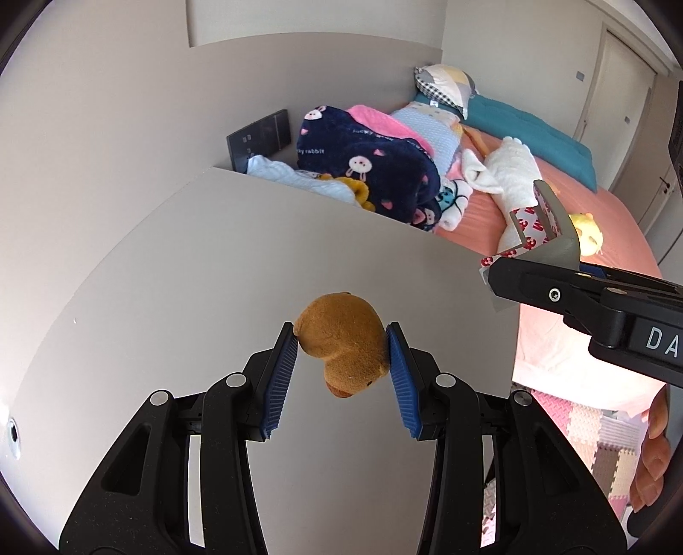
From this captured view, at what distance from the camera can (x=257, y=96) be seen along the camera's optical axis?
15.79 inches

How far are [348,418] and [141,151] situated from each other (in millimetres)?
401

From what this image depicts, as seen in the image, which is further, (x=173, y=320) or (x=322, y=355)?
(x=173, y=320)

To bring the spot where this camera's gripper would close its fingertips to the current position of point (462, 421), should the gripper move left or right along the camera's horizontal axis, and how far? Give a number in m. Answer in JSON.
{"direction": "right", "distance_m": 0.033}

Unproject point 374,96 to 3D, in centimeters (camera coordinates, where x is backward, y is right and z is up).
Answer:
(-87.5, 12.7, 69.4)

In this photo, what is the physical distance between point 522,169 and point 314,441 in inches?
39.96

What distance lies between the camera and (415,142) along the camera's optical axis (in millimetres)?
477

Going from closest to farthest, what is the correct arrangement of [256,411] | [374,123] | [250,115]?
[256,411]
[250,115]
[374,123]

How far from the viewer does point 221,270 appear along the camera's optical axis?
0.254m

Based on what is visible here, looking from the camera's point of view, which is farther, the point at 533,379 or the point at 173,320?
the point at 533,379

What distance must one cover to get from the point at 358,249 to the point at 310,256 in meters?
0.051

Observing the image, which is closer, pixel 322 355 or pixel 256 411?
pixel 256 411

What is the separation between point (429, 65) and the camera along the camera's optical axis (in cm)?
145.1

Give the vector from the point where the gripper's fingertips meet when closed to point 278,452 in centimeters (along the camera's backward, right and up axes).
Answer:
(-2.3, -4.6, -9.6)

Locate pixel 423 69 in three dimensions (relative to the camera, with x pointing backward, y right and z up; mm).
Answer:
(-1207, 497, 1241)

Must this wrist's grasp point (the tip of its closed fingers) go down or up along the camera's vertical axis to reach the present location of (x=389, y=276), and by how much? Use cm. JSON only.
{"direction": "up", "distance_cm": 3.0}

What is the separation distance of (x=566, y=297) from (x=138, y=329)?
1.060 ft

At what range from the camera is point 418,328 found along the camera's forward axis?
0.731 feet

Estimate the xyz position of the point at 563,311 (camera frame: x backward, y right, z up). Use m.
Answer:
(-0.077, 0.089, -0.016)

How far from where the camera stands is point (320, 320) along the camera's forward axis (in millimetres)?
103

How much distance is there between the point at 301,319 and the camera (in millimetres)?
108

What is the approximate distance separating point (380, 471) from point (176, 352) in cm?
19.5

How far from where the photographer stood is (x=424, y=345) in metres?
0.213

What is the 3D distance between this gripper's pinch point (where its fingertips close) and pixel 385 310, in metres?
0.109

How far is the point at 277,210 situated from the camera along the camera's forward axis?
31.5 cm

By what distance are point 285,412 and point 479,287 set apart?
221 mm

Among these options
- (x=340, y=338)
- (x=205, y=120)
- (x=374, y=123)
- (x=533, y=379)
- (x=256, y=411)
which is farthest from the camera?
(x=533, y=379)
